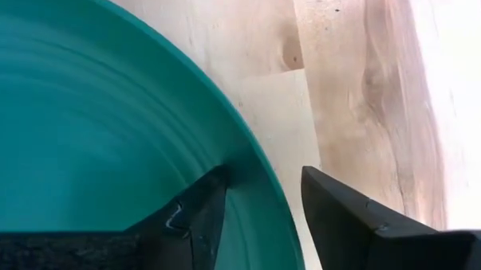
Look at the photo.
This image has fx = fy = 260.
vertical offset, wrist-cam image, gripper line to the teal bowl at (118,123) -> up by 0.9 in
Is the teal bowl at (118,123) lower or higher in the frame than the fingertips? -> higher
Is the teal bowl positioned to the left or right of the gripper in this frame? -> left
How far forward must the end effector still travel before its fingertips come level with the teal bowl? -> 0.2 in
